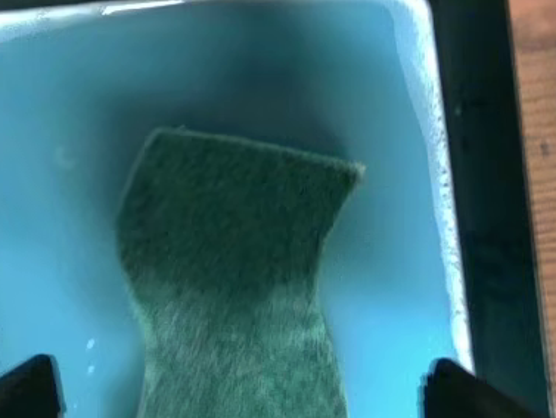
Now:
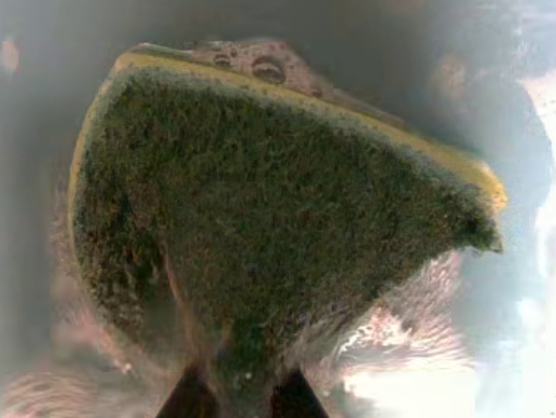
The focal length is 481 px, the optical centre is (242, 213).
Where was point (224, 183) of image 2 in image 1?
[245, 232]
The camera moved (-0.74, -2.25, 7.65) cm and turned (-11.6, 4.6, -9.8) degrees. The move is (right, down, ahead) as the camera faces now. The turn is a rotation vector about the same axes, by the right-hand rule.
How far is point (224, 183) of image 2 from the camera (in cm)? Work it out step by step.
Same point in image 1: (245, 232)
Lens distortion: small
Without the rotation = (245, 232) rotated by (11.6, -4.6, 9.8) degrees = (211, 131)
Parallax in y = 131 − 183 = -52 px
Pixels from centre = 131 − 213 = -82 px
Depth = (focal length × move down − pixels from centre × move ahead) ÷ parallax = (481 × (-2.25) − (-82) × 7.65) ÷ (-52) = (-1082.25 − (-627.3)) ÷ (-52) = -454.95 ÷ (-52) = 8.7 cm
